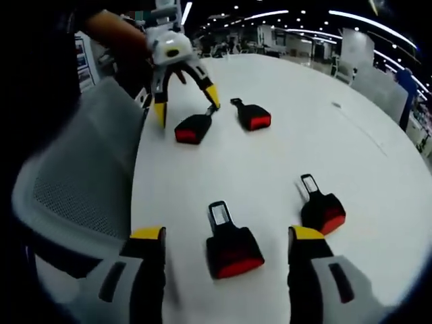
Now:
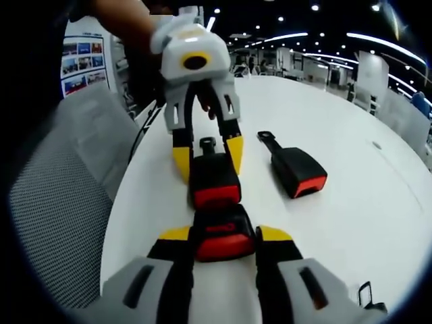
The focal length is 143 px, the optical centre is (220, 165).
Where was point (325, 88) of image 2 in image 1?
[309, 62]
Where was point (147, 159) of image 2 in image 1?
[155, 126]
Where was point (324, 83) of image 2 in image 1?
[308, 57]
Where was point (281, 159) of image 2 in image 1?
[241, 110]
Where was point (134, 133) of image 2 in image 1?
[140, 114]
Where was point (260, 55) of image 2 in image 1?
[240, 33]
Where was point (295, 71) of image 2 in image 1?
[277, 46]
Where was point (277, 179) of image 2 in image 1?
[241, 123]
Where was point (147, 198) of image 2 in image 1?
[161, 144]
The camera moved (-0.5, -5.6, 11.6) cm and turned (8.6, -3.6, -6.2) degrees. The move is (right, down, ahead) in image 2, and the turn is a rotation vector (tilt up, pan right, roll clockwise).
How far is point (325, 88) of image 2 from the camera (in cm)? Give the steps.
Same point in image 1: (309, 62)
Lens distortion: too large to triangulate
Estimated depth ≈ 371.1 cm
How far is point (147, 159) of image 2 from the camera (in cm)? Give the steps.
Same point in image 1: (155, 126)
Lens distortion: too large to triangulate
Estimated depth ≈ 22.9 cm
